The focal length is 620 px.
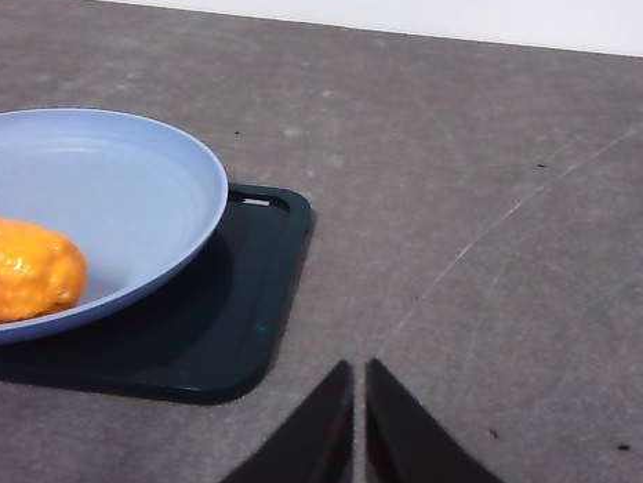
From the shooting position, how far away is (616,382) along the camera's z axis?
282 mm

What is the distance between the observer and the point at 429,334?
0.302 metres

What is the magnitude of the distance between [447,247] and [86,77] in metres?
0.356

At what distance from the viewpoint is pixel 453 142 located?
479 millimetres

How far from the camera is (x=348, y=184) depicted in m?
0.418

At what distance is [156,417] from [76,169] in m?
0.200

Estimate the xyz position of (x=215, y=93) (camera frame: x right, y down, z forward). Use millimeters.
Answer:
(-89, -126, 531)

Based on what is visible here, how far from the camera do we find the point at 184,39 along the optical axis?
0.637 m

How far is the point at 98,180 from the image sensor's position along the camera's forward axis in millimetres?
390

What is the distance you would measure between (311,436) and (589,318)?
0.269 meters

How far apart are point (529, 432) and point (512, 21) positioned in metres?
0.551

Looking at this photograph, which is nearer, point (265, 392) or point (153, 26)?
point (265, 392)

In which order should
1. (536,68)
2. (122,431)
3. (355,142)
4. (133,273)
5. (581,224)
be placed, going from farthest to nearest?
(536,68), (355,142), (581,224), (133,273), (122,431)

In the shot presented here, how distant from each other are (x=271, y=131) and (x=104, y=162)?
0.129 m

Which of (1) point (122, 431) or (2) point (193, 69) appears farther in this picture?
(2) point (193, 69)

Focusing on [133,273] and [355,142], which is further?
[355,142]

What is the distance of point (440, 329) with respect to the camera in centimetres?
30.6

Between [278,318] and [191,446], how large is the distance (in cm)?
7.4

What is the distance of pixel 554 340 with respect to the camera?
30.3 cm

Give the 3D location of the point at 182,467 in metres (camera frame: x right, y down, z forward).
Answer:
(-0.051, 0.084, 0.238)

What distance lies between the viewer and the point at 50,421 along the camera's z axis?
0.830 feet

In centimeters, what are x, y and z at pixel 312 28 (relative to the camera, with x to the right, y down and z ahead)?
(-1.0, -24.0, 69.8)

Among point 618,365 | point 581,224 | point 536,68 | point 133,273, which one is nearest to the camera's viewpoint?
point 618,365
